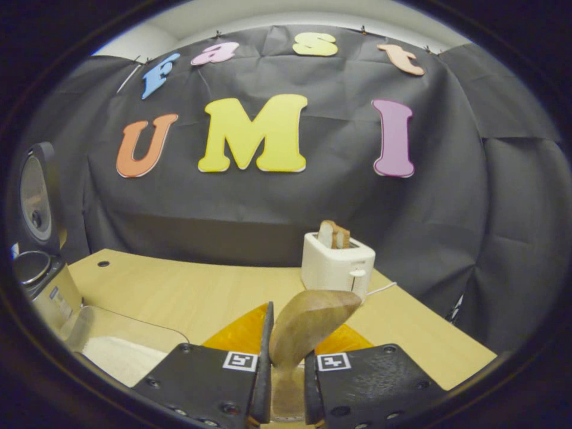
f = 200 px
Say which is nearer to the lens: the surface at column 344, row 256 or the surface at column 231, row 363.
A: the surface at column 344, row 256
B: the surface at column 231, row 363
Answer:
B
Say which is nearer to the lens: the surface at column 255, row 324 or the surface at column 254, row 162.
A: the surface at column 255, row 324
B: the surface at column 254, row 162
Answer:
A
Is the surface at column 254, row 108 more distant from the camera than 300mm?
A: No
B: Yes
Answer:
B
